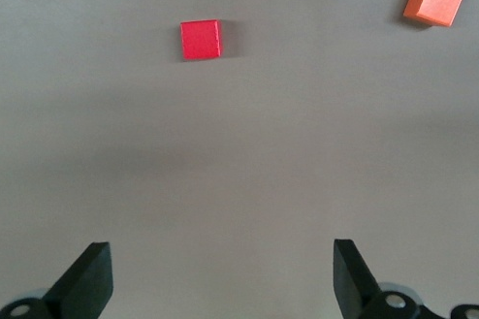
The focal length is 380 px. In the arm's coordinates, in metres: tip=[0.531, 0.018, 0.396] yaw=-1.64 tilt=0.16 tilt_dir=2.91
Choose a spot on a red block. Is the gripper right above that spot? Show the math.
Red block: at (201, 40)
Going straight down, the gripper lands at: (248, 82)
Error right in the image ≈ -0.060 m
Error up in the image ≈ 0.066 m
Image right, in the arm's axes = (cos(yaw), sin(yaw)) = (cos(-1.64), sin(-1.64)) = (-0.069, -0.998)
Image up, in the arm's axes = (-sin(yaw), cos(yaw)) = (0.998, -0.069)
Move = error right * image right + error up * image up = -0.060 * (-0.069, -0.998) + 0.066 * (0.998, -0.069) = (0.070, 0.055) m
New position = tip + move = (0.531, 0.018) + (0.070, 0.055) = (0.601, 0.073) m
Distance to move = sqrt(0.070^2 + 0.055^2) = 0.089 m
Lined up (within 0.02 m)? 0.089 >= 0.02, so no
